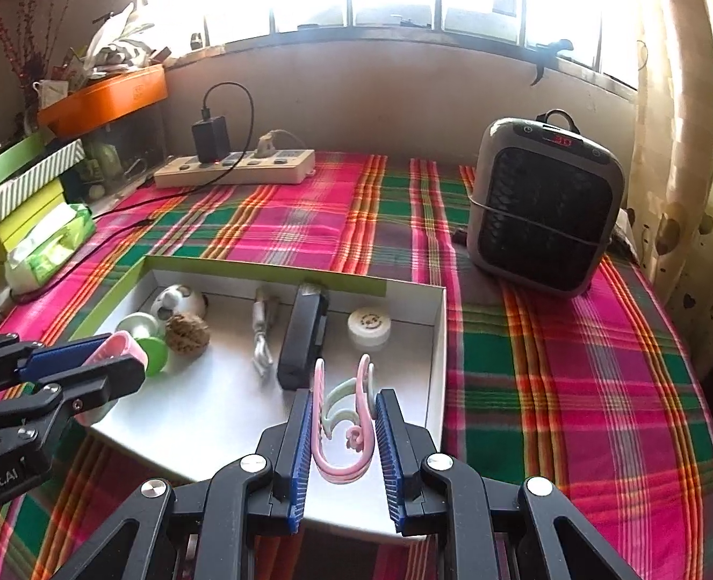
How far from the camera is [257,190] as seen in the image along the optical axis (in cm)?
39.7

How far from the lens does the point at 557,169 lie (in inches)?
7.39

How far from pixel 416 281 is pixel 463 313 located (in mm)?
47

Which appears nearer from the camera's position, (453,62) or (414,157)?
(453,62)

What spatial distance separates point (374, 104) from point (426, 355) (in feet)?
1.457

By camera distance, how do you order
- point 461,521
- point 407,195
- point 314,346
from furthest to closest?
point 407,195
point 314,346
point 461,521

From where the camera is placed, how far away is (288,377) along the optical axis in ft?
0.566

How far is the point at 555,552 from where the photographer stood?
0.135 ft

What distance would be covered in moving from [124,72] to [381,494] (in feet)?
2.134

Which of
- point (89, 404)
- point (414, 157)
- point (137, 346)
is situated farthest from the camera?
point (414, 157)

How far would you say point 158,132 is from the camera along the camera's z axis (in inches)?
20.88

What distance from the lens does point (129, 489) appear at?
129mm

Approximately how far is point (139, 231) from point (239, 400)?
28.9 cm

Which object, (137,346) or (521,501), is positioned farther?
(137,346)

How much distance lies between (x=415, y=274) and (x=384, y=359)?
0.303 feet

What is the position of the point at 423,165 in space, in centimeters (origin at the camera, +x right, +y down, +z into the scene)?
(10.2, -18.9, 47.1)

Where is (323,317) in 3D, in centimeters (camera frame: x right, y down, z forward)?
(-2.0, 1.7, 20.3)

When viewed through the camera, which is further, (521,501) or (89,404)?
(89,404)

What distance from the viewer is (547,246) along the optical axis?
21.9 centimetres

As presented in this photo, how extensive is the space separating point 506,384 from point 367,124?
0.466m

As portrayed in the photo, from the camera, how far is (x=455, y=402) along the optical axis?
7.12 inches

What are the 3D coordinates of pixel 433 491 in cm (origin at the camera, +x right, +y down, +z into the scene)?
(2.0, 4.9, 6.9)

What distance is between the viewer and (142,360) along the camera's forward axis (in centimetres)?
12.9
